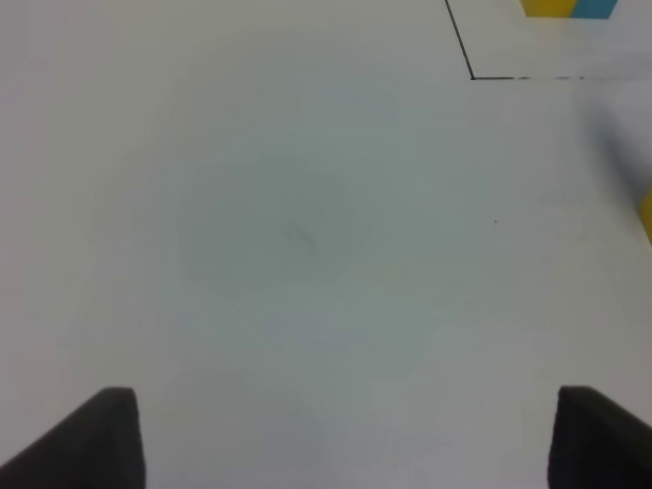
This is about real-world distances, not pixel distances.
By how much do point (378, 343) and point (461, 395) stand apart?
0.181 feet

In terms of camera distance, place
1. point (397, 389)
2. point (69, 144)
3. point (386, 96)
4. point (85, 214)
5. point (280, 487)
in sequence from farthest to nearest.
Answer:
point (386, 96)
point (69, 144)
point (85, 214)
point (397, 389)
point (280, 487)

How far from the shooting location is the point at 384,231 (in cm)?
43.0

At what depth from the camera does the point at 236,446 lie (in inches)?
13.52

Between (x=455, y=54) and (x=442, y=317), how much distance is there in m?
0.245

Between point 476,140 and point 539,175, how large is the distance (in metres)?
0.052

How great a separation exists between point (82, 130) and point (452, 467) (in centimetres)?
33.1

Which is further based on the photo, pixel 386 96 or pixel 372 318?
pixel 386 96

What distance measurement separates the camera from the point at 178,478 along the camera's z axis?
0.332 metres

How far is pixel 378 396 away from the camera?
1.198 feet

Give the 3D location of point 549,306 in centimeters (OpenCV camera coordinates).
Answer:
(13.9, 3.9, 40.6)

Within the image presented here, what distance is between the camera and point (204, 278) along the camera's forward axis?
40.0 centimetres

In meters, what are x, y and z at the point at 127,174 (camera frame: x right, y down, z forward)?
(-0.134, -0.047, 0.442)

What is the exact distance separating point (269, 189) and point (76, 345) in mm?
157

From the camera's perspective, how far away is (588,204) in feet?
1.491

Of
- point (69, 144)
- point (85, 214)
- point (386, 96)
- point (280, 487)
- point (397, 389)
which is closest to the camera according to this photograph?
point (280, 487)

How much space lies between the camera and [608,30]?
0.564 meters

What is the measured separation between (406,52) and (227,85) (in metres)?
0.149

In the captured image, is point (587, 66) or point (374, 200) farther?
point (587, 66)

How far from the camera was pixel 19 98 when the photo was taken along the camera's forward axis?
0.475 meters

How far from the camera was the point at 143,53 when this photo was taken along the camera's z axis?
0.510 m

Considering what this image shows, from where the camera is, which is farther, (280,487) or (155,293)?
(155,293)

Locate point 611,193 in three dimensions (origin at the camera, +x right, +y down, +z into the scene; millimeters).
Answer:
(202, -36, 461)
